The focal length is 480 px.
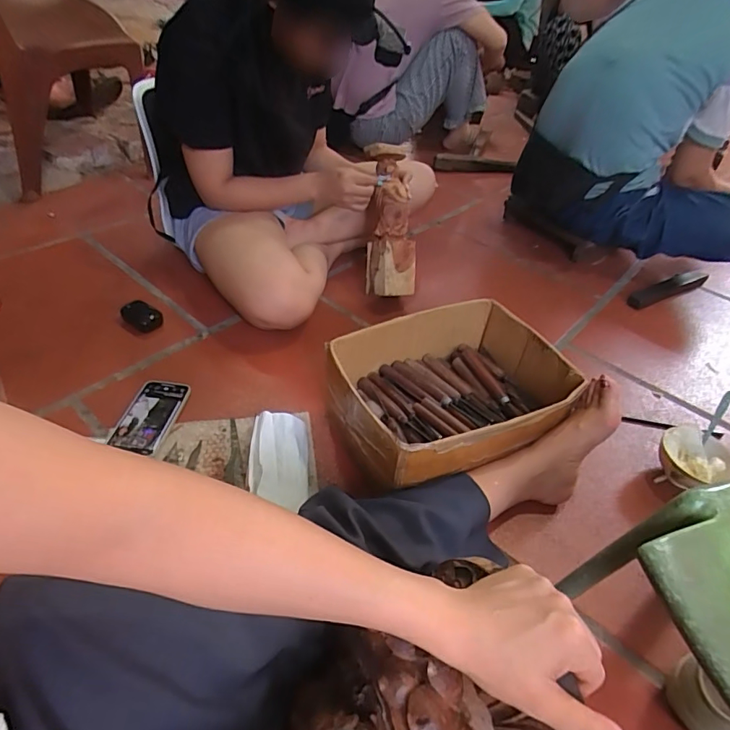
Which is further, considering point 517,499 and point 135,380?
point 135,380

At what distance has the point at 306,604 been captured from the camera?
29.6cm

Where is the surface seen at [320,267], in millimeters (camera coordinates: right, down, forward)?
(-86, -189, 927)

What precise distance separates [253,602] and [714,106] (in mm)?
1200

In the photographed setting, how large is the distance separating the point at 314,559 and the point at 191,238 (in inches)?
34.48

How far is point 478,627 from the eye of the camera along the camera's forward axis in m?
0.303

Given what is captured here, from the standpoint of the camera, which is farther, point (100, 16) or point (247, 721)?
point (100, 16)

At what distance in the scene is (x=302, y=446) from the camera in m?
0.721

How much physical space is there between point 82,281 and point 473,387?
2.732 feet

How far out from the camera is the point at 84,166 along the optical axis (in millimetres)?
1302

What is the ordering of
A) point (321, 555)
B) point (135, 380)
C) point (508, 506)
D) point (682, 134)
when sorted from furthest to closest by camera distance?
point (682, 134) → point (135, 380) → point (508, 506) → point (321, 555)

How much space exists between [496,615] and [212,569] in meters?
0.182

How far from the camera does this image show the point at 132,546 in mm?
257

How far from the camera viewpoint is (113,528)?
0.819ft

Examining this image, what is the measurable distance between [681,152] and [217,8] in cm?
98.9

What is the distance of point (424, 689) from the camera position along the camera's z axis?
0.303 meters

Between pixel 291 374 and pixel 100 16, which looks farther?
pixel 100 16

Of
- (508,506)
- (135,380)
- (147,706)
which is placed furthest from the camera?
(135,380)

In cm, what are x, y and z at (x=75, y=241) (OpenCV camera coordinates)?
(-67.5, -28.9, 111.5)

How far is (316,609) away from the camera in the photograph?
0.301 m

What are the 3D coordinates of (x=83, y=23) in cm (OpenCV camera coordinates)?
(-62.9, -76.3, 106.9)

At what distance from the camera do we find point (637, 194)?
105.9 centimetres

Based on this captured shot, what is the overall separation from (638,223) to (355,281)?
65.4 cm
